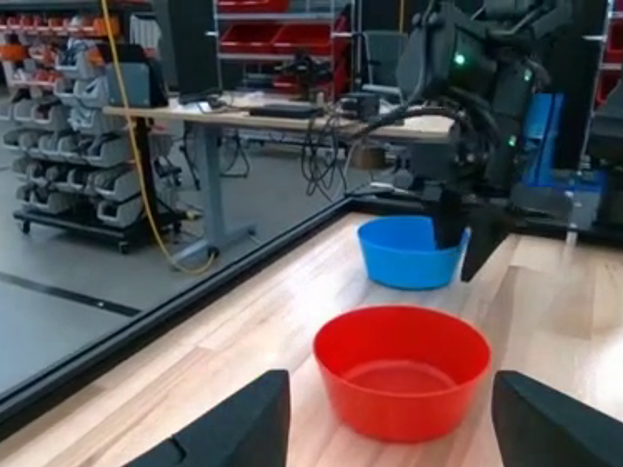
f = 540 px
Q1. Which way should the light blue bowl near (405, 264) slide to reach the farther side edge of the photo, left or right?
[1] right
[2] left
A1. 2

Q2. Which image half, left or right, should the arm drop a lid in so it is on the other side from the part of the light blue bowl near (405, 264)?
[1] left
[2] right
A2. 1

